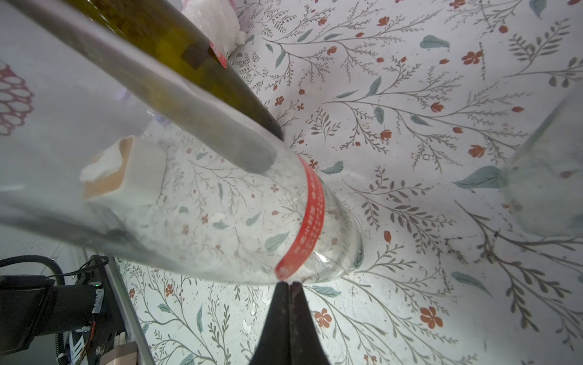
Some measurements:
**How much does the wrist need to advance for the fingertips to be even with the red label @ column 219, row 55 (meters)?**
0.158 meters

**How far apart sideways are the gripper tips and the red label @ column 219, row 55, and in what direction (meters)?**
left 0.067 meters

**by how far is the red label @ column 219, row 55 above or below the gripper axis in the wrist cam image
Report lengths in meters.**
up 0.099 meters

